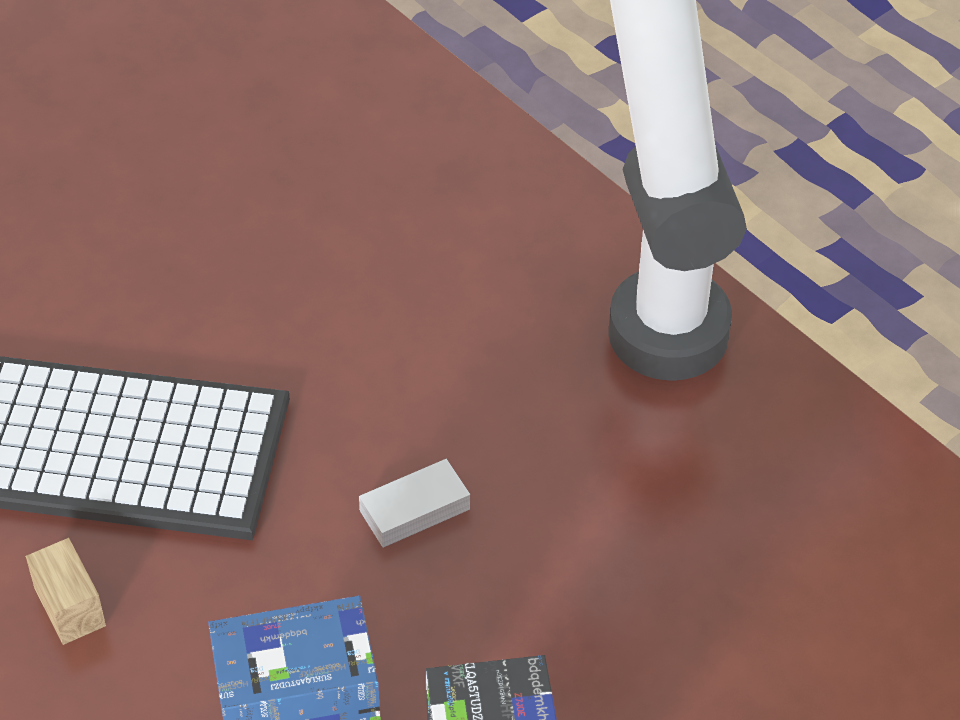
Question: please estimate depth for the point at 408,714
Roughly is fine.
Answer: 1.4 m

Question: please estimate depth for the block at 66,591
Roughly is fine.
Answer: 1.5 m

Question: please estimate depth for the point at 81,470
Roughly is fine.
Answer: 1.6 m

